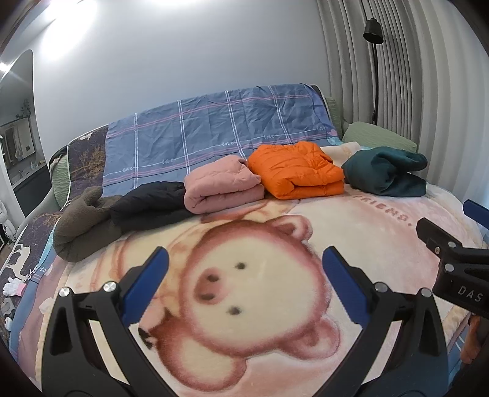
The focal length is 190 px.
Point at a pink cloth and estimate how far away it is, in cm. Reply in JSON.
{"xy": [223, 183], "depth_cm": 47.4}
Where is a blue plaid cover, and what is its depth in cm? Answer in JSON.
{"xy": [158, 143], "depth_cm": 100.4}
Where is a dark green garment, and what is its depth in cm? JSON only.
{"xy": [381, 170], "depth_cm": 39.0}
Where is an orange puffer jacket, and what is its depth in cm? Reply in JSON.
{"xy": [299, 170], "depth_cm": 47.0}
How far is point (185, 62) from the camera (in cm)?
102.6
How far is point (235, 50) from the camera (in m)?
1.065
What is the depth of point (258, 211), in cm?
45.2
